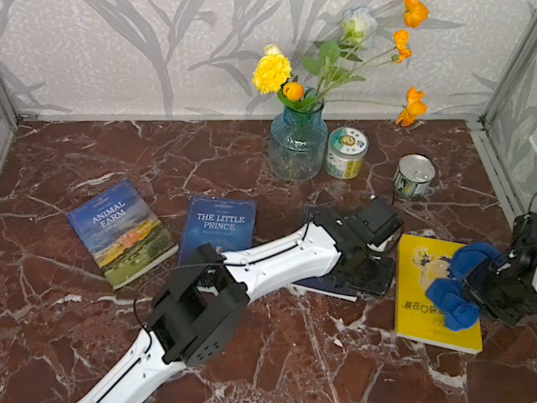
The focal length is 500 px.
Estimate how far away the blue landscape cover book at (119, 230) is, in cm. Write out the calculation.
Edge pixels: (86, 250), (152, 211)
Actual size ≈ 15.1 cm
Size in pixels = sqrt((152 - 86)^2 + (250 - 211)^2) = 77 px
Depth = focal length * actual size / size in pixels = 500 * 15.1 / 77 = 98.1 cm
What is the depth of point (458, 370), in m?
0.854
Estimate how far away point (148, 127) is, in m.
1.222
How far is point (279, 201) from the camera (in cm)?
108.1
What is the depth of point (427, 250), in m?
0.984
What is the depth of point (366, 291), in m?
0.844
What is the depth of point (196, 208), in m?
1.061
